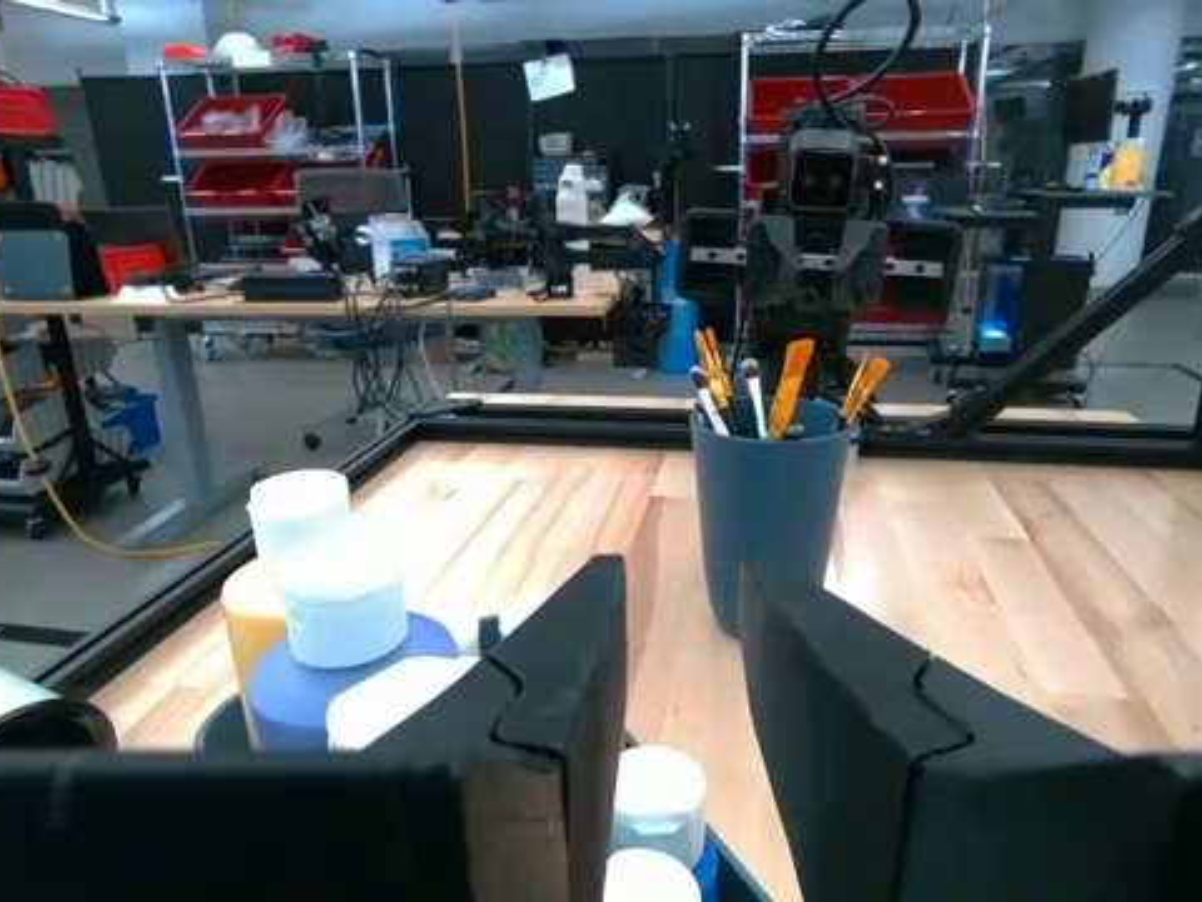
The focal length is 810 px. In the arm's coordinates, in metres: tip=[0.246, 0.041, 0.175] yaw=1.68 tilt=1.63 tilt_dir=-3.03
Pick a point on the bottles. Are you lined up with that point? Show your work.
Bottles: pixel (334, 590)
Spot straight below the gripper: below the image
Gap right in the image ≈ -0.089 m
Gap up in the image ≈ 0.106 m
Image right, in the arm's axes = (cos(yaw), sin(yaw)) = (cos(1.68), sin(1.68)) = (-0.109, 0.994)
Image up, in the arm's axes = (-sin(yaw), cos(yaw)) = (-0.994, -0.109)
Move = gap right * image right + gap up * image up = -0.089 * (-0.109, 0.994) + 0.106 * (-0.994, -0.109) = (-0.096, -0.100) m
Target = tip + move = (0.246, 0.041) + (-0.096, -0.100) = (0.150, -0.059) m
Length of the move = sqrt((-0.096)^2 + (-0.100)^2) = 0.139 m
Lined up (within 0.02 m)? 0.139 >= 0.02, so no
